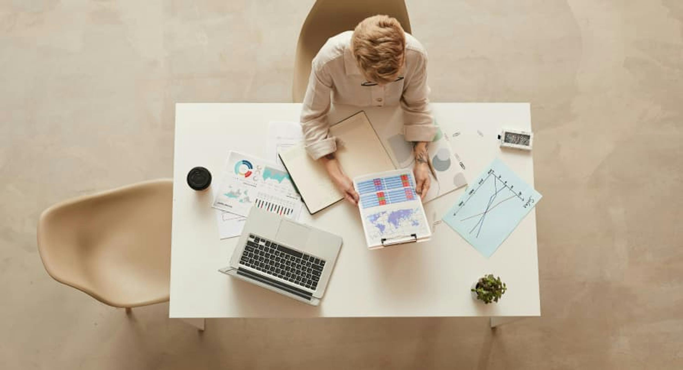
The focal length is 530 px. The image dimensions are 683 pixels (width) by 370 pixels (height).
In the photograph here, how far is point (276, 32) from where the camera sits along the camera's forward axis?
275cm

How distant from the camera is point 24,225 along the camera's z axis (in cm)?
258

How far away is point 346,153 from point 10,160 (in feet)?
5.95

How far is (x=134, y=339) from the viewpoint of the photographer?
98.0 inches

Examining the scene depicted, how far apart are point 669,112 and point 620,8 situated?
1.97 feet

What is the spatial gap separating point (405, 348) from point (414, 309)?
31.1 inches

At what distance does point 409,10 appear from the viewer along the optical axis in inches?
109

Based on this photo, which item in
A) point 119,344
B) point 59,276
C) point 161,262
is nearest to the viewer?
point 59,276

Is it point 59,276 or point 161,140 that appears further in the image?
point 161,140

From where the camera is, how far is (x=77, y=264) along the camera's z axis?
1.90 metres

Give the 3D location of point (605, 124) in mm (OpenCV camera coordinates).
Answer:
(1340, -309, 2717)

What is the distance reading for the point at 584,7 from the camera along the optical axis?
2791 millimetres

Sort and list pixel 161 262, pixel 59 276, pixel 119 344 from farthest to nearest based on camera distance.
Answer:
pixel 119 344
pixel 161 262
pixel 59 276

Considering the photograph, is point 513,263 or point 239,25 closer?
point 513,263

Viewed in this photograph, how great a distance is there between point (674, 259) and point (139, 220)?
2487mm

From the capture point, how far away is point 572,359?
8.23 feet

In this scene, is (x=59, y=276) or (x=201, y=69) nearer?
(x=59, y=276)

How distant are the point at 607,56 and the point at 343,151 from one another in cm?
171

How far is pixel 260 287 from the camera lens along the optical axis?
1.80 m

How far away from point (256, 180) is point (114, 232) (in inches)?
25.6

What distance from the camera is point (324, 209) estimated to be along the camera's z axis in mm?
1845

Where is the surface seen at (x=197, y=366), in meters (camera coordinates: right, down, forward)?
(-0.66, 0.84, 2.47)

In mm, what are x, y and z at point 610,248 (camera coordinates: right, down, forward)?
(1314, 310, 2615)
